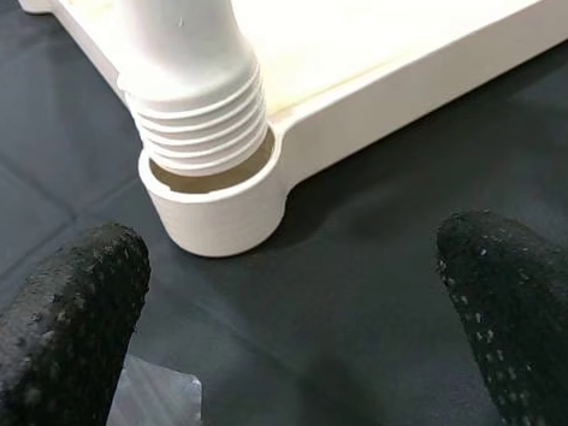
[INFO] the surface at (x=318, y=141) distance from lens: 20.5 cm
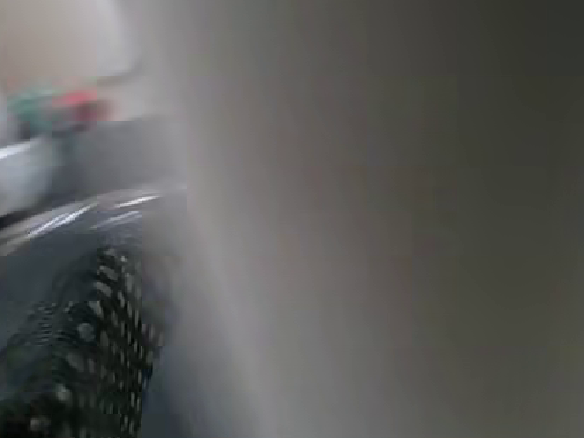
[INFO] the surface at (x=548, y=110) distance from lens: 4.3 cm
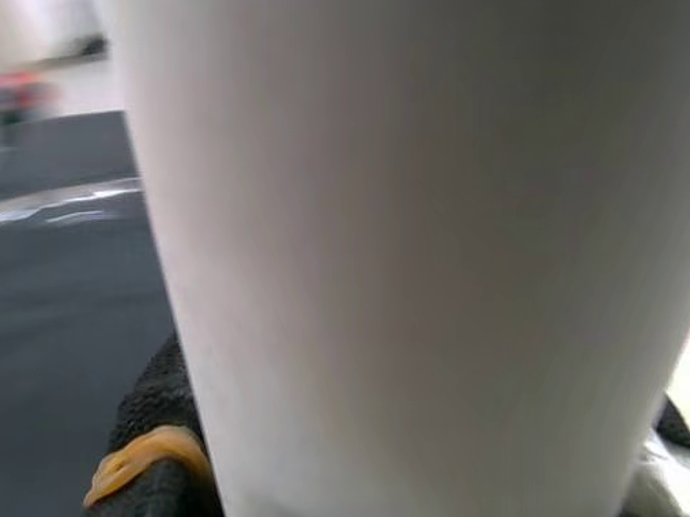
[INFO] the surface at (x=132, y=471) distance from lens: 6.0 cm
